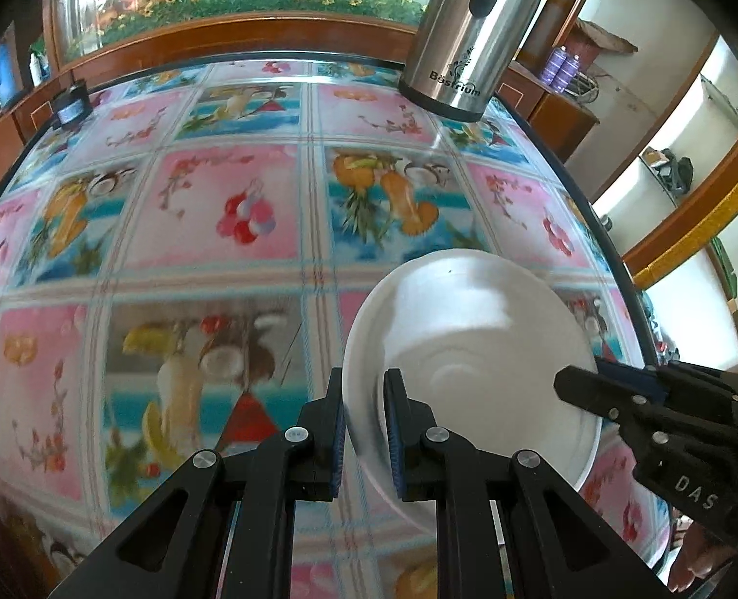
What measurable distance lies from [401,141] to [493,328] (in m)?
0.21

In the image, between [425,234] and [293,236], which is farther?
[425,234]

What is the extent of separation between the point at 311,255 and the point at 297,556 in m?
0.17

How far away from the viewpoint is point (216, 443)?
0.12m

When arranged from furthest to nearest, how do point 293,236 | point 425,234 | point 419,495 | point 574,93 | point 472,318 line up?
point 574,93 > point 425,234 > point 293,236 > point 472,318 > point 419,495

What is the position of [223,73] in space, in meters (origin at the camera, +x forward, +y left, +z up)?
(0.284, 0.195, 0.309)

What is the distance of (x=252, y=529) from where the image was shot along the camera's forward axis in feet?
0.14

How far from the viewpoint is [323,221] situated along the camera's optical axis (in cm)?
19.7

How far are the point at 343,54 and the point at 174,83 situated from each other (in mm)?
263

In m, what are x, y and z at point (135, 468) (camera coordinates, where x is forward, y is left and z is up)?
(0.101, 0.121, -0.087)

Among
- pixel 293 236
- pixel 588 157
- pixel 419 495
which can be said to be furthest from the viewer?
pixel 588 157

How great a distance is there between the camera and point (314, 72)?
317mm

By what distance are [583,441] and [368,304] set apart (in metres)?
0.12

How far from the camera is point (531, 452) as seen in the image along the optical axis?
0.07 m

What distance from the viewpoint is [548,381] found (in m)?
0.14

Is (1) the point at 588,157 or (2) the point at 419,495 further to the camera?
(1) the point at 588,157

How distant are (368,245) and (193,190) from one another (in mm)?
138

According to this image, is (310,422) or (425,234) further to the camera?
(425,234)

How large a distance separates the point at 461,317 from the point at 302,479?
0.11m

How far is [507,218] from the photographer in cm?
25.0

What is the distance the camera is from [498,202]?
0.26 m

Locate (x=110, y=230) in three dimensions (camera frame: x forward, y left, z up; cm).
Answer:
(15.5, 18.9, 5.2)

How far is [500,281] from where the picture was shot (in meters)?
0.14
